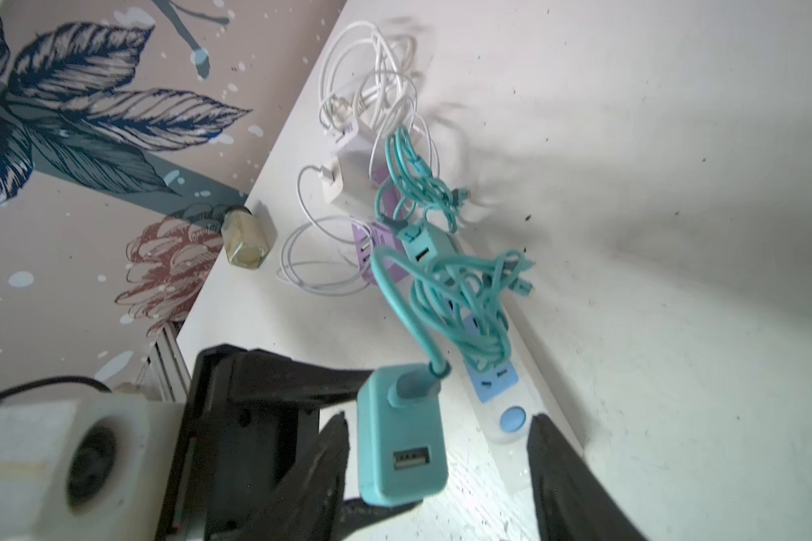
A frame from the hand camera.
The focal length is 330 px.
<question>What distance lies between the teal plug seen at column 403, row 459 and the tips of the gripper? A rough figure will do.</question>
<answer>It's 1 in.</answer>
